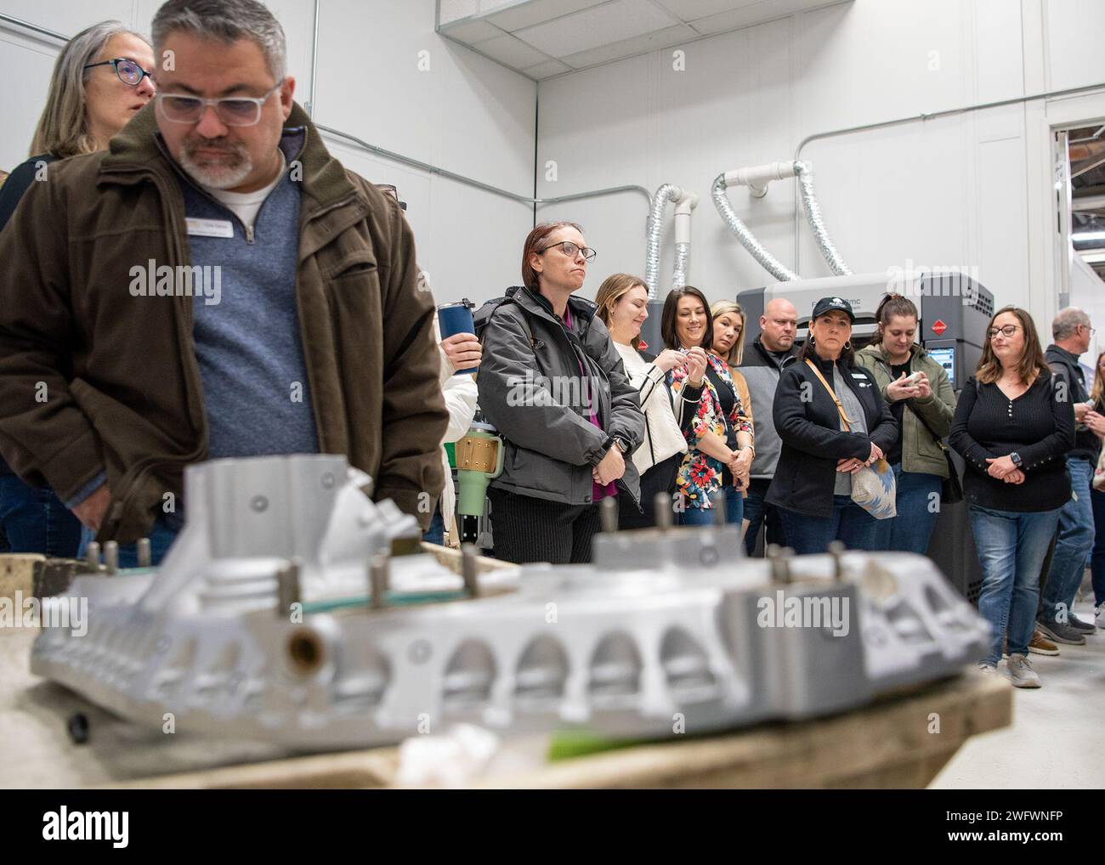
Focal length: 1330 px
### Compute the depth difference, point (358, 381) minus point (580, 730). Measure in metres.
Around 0.80 m deeper.

### Tell me how far into the scene point (63, 325) sits, measured from the camera. Measure in metres.
Depth: 2.48 m.

### nearer the camera? the woman with eyeglasses seen at (1011, 478) or point (420, 410)
point (420, 410)

